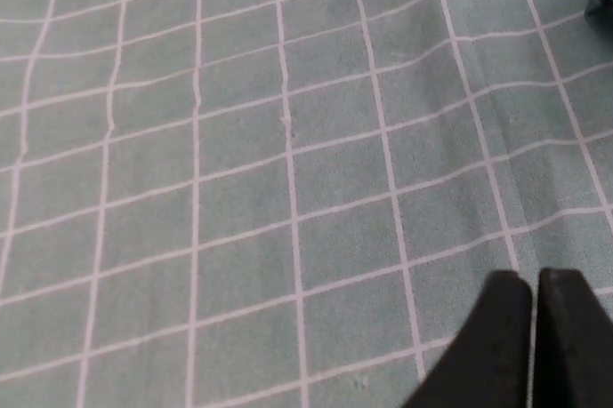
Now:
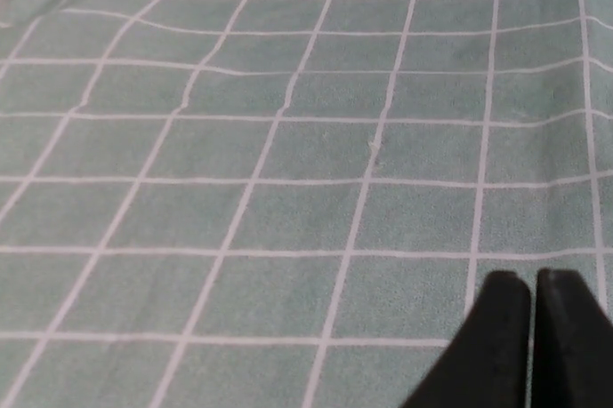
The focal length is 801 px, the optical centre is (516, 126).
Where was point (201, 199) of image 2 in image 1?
[160, 209]
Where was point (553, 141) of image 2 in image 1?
[432, 74]
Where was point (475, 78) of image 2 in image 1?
[352, 30]
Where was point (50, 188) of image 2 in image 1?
[31, 235]
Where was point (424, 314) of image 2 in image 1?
[368, 251]
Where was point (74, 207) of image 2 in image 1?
[59, 246]
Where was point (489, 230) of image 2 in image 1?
[400, 168]
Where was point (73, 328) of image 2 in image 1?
[103, 343]
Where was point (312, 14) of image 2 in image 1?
[189, 3]
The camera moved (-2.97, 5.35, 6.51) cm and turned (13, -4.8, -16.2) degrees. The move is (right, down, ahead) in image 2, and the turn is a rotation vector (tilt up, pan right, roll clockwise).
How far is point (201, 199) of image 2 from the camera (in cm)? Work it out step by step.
In image 1: (160, 209)
Lens distortion: small
With the camera's turn undone = (160, 209) rotated by (-13, 4.8, 16.2) degrees = (192, 296)
Parallax in y = 296 - 199 = 97 px
Pixels from centre = 296 - 126 = 170 px
Depth = (focal length * move down - pixels from centre * move ahead) / parallax = (801 * 5.35 - 170 * 6.51) / 97 = (4285.35 - 1106.7) / 97 = 3178.65 / 97 = 32.8 cm
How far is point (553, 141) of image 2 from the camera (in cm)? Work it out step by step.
In image 1: (432, 74)
Lens distortion: small
With the camera's turn undone = (432, 74) rotated by (-13, 4.8, 16.2) degrees = (491, 242)
Parallax in y = 242 - 141 = 101 px
Pixels from centre = 242 - 126 = 116 px
Depth = (focal length * move down - pixels from centre * move ahead) / parallax = (801 * 5.35 - 116 * 6.51) / 101 = (4285.35 - 755.16) / 101 = 3530.19 / 101 = 35.0 cm
